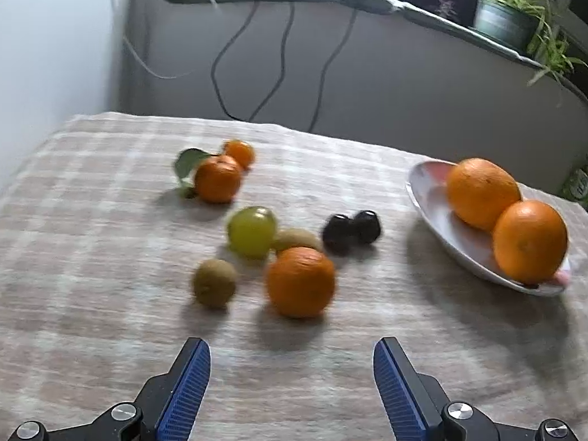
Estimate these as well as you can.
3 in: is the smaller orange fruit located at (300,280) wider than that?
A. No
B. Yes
A. No
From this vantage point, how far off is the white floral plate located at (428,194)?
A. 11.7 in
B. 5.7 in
A. 11.7 in
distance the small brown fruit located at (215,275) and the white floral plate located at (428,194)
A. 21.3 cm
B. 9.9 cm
A. 21.3 cm
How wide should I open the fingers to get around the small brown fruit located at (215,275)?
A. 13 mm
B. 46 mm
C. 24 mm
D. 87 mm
C. 24 mm
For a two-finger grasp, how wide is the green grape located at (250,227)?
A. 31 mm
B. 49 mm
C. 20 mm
A. 31 mm
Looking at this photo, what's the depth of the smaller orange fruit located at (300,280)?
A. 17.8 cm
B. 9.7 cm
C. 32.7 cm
A. 17.8 cm
